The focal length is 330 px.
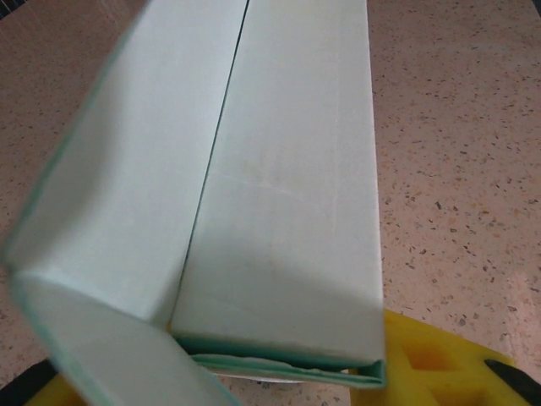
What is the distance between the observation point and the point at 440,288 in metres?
0.165

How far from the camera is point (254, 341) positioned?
6.3cm

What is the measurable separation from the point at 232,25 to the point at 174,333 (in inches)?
3.57

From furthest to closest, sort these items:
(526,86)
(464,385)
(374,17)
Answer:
(374,17) → (526,86) → (464,385)

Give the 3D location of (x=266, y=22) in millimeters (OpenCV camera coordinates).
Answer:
(-1, -60, 109)

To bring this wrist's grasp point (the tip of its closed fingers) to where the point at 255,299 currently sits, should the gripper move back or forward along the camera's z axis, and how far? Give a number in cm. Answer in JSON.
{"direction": "back", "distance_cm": 2.7}

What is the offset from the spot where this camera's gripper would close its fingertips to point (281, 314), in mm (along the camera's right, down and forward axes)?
(1, -12, -28)

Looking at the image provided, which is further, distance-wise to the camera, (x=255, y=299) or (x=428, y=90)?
(x=428, y=90)

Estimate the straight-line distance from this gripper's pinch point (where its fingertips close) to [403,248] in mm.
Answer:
115

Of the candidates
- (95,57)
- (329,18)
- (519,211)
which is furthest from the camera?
(95,57)

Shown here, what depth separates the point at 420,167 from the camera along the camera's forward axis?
0.213 meters

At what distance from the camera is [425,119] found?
0.239m

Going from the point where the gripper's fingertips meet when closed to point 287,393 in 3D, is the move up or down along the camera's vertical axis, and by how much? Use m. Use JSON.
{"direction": "down", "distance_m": 0.052}

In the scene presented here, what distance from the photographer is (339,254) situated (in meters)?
0.071

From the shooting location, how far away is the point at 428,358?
0.208ft

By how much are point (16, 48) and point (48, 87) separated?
0.144m

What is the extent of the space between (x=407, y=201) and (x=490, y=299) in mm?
67

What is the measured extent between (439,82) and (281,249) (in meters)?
0.255

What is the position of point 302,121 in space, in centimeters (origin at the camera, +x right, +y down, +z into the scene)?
(0.8, -2.2, 8.8)

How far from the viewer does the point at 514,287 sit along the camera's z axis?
0.160 m

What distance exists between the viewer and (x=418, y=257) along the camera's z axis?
177mm

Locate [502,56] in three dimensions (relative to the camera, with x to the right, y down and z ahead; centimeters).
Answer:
(19.1, -12.1, 26.8)

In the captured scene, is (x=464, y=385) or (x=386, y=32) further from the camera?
(x=386, y=32)

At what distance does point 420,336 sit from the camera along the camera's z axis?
6.9 centimetres

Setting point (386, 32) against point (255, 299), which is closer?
point (255, 299)

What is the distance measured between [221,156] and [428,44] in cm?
29.4

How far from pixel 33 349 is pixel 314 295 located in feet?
0.619
